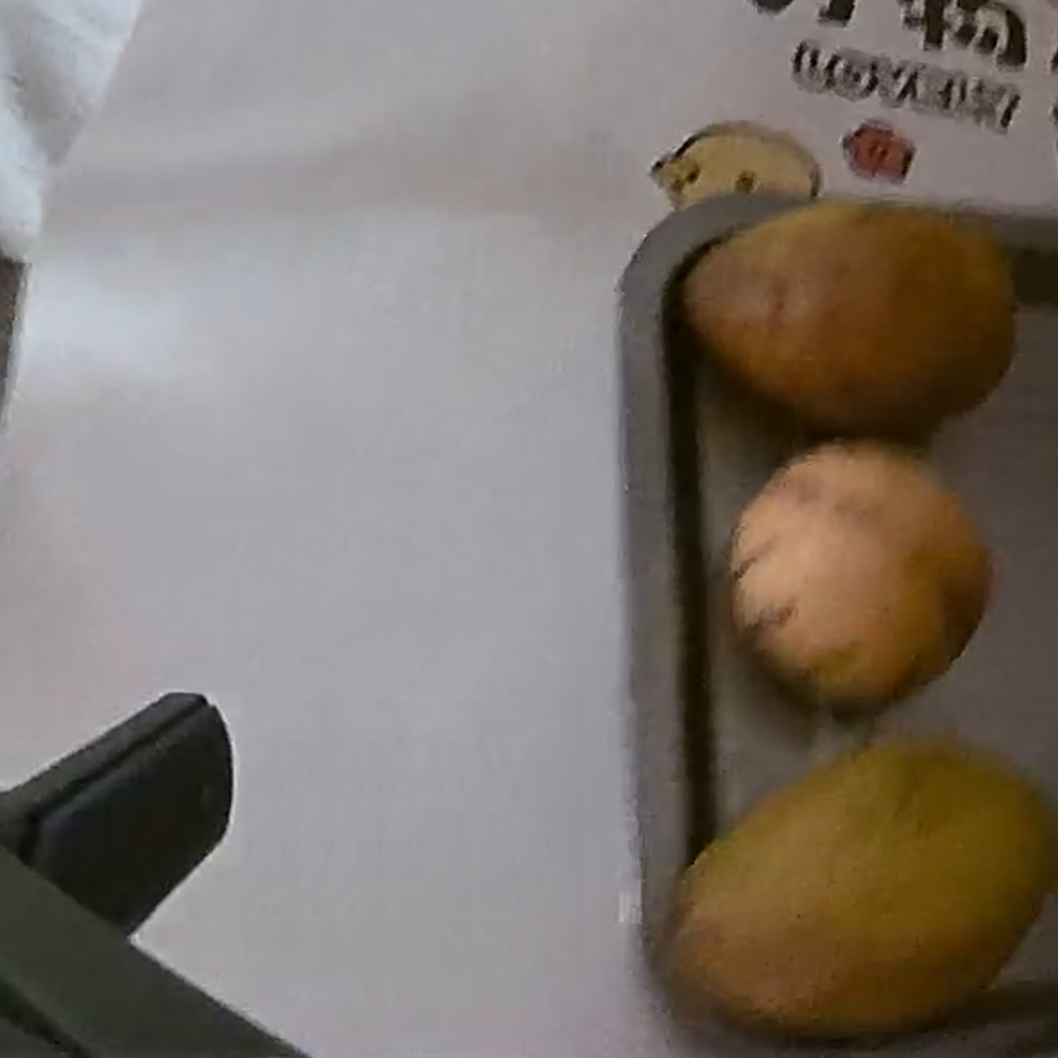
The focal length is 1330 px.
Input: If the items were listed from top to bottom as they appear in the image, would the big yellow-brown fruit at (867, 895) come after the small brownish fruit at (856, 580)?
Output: Yes.
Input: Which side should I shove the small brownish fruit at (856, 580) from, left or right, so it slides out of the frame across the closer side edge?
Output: Left.
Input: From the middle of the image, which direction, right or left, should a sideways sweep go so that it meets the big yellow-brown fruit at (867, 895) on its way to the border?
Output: Right.
